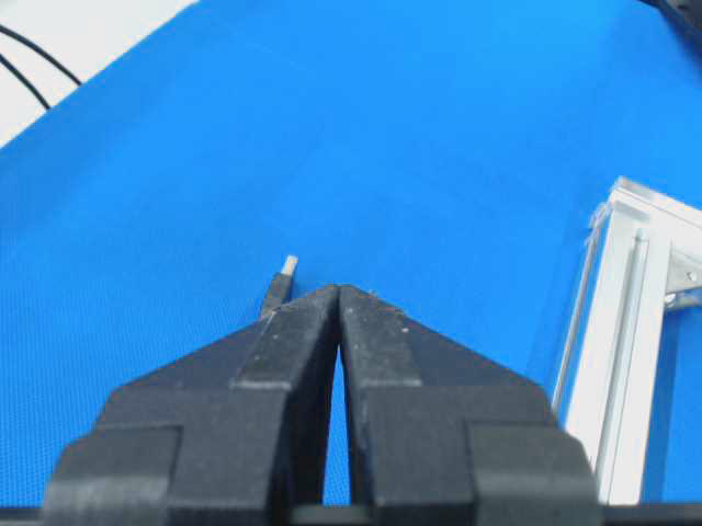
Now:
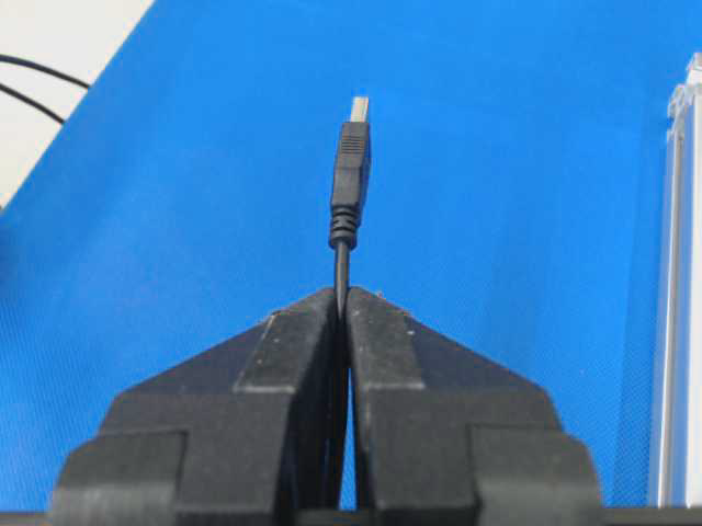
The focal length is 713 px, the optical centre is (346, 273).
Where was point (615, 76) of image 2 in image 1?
[551, 184]
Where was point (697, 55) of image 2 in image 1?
[621, 178]
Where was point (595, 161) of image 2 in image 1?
[518, 249]
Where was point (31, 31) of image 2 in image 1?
[38, 24]
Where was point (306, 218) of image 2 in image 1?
[253, 237]
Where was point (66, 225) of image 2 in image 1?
[28, 192]
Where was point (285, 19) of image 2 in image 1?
[274, 69]
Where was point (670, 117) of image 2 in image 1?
[590, 228]
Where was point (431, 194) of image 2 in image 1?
[370, 243]
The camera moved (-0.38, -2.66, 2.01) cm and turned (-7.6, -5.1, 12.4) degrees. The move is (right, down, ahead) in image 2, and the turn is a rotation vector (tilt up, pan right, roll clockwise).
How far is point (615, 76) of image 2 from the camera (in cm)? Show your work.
In image 1: (551, 184)
Lens distortion: small
With the camera's turn undone = (551, 184) rotated by (7.6, 5.1, -12.4) degrees = (593, 30)
Shift in y = 30 − 76 = -46 px
Pixels from centre = 30 − 273 = -243 px
Depth = (focal length × move down − pixels from centre × move ahead) / shift = (713 × (-2.66) − (-243) × 2.01) / (-46) = (-1896.58 − (-488.43)) / (-46) = -1408.15 / (-46) = 30.6 cm
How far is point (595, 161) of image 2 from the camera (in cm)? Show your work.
In image 1: (518, 249)
Lens distortion: small
With the camera's turn undone = (518, 249) rotated by (7.6, 5.1, -12.4) degrees = (570, 107)
Shift in y = 107 − 161 = -54 px
Pixels from centre = 107 − 273 = -166 px
Depth = (focal length × move down − pixels from centre × move ahead) / shift = (713 × (-2.66) − (-166) × 2.01) / (-54) = (-1896.58 − (-333.66)) / (-54) = -1562.92 / (-54) = 28.9 cm
